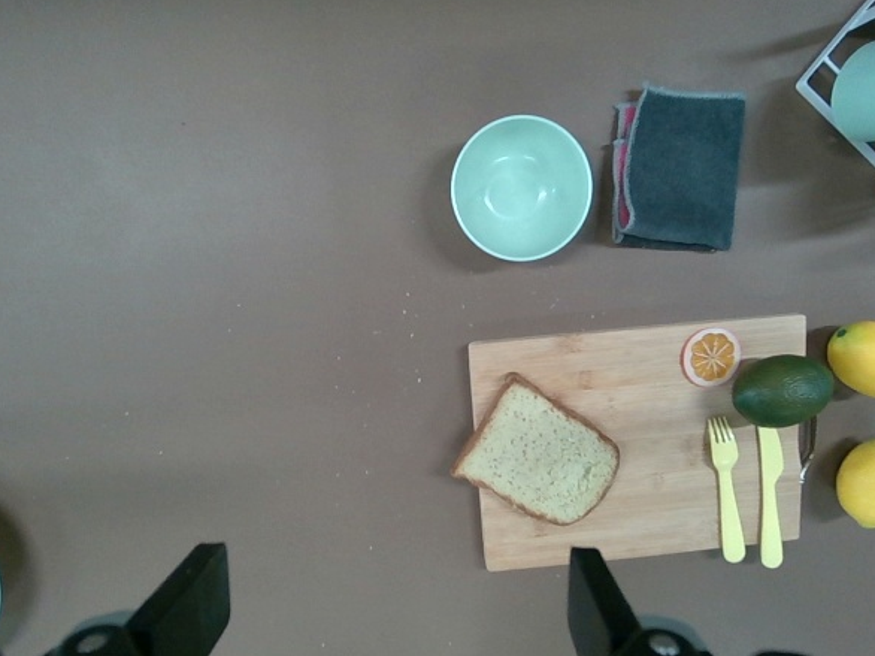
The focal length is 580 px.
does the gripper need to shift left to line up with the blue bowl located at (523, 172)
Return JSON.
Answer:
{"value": false}
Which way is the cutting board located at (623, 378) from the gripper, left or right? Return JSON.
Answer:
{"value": "right"}
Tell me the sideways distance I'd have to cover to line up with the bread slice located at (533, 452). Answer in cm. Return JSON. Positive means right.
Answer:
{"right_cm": 10.1}
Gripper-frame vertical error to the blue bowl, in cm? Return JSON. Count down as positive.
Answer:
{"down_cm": -17.7}
